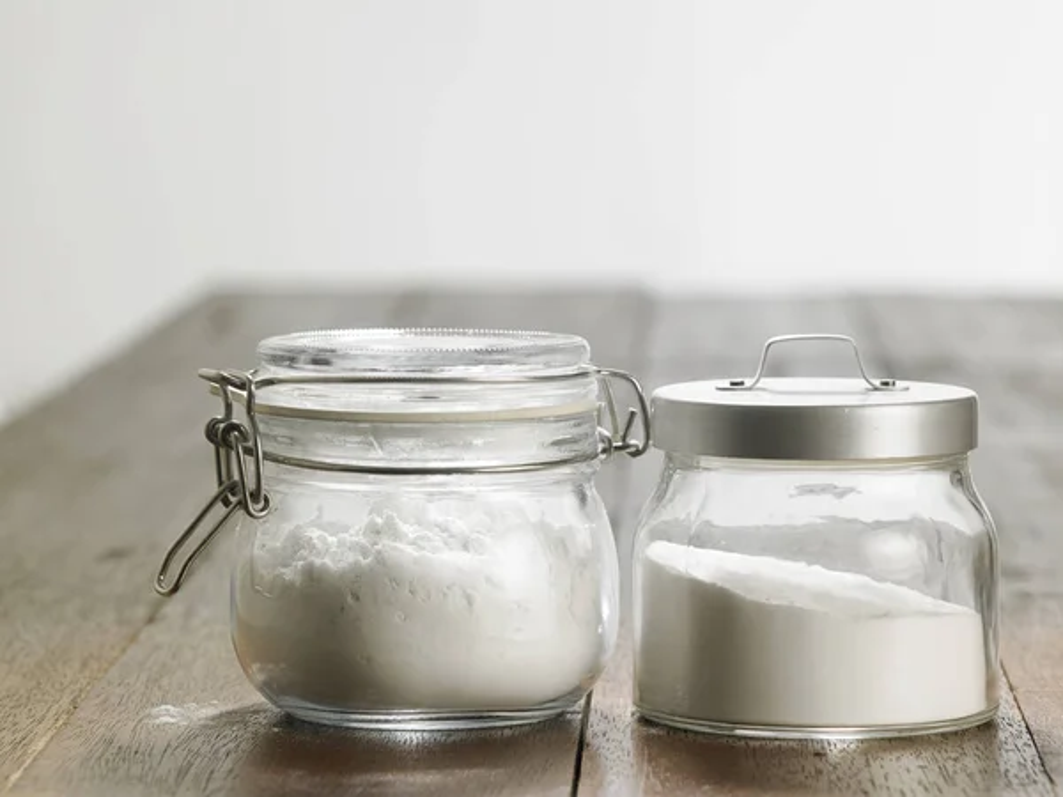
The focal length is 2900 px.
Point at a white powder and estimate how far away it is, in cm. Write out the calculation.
Location: (426, 606)
Endpoints: (238, 610), (613, 603)
Size in the image = sqrt((613 - 238)^2 + (610 - 603)^2) = 375 px
Actual size ≈ 10.1 cm
Depth = focal length * actual size / size in the image = 2900 * 10.1 / 375 = 78.1 cm
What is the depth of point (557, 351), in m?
0.802
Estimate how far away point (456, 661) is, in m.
0.773
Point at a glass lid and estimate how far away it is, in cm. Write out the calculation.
Location: (426, 376)
Endpoints: (256, 376), (596, 379)
Size in the image = sqrt((596 - 256)^2 + (379 - 376)^2) = 340 px
Actual size ≈ 9.3 cm
Depth = focal length * actual size / size in the image = 2900 * 9.3 / 340 = 79.3 cm
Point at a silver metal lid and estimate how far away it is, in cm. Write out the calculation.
Location: (815, 417)
Endpoints: (652, 413), (975, 417)
Size in the image = sqrt((975 - 652)^2 + (417 - 413)^2) = 323 px
Actual size ≈ 8.6 cm
Depth = focal length * actual size / size in the image = 2900 * 8.6 / 323 = 77.2 cm
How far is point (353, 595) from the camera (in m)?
0.772
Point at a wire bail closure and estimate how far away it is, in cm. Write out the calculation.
Location: (250, 452)
Endpoints: (215, 473), (644, 395)
Size in the image = sqrt((644 - 215)^2 + (473 - 395)^2) = 436 px
Actual size ≈ 12.2 cm
Depth = focal length * actual size / size in the image = 2900 * 12.2 / 436 = 81.1 cm
